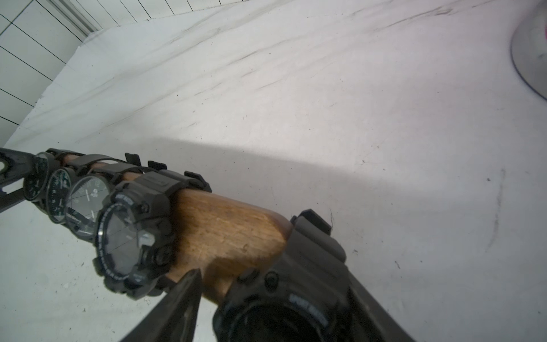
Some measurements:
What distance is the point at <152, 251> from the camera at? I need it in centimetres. 9.2 cm
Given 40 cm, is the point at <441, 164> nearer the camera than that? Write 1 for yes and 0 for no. 1
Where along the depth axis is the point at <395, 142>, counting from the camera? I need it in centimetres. 17.4 cm
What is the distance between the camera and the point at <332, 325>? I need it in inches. 2.4 in
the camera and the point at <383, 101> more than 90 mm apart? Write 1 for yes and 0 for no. 1
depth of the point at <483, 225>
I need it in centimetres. 13.5 cm
